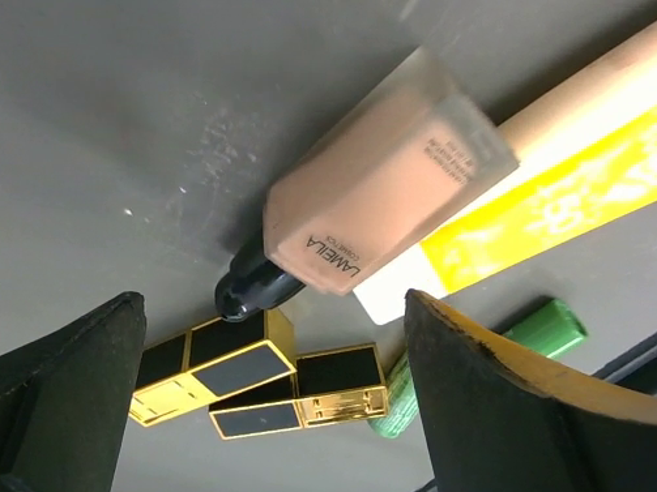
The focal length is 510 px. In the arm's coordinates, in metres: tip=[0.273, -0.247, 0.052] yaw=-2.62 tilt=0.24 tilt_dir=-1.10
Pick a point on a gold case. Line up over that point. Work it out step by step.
Gold case: pixel (217, 360)
Spot straight below the gripper: (272, 270)
Offset right in the picture: about -0.021 m
Offset up in the picture: about -0.047 m
Picture right, in the arm's axes = (cos(yaw), sin(yaw)) = (cos(-2.62), sin(-2.62)) = (-0.867, -0.498)
Picture up, in the arm's axes = (-sin(yaw), cos(yaw)) = (0.498, -0.867)
Move = offset right * picture right + offset up * picture up = -0.021 * (-0.867, -0.498) + (-0.047) * (0.498, -0.867) = (-0.005, 0.051) m
Goal = tip + move = (0.273, -0.247) + (-0.005, 0.051) = (0.268, -0.196) m
Distance to move = sqrt((-0.005)^2 + 0.051^2) = 0.051 m
Lined up before moving (within 0.02 m)? 0.051 >= 0.02, so no
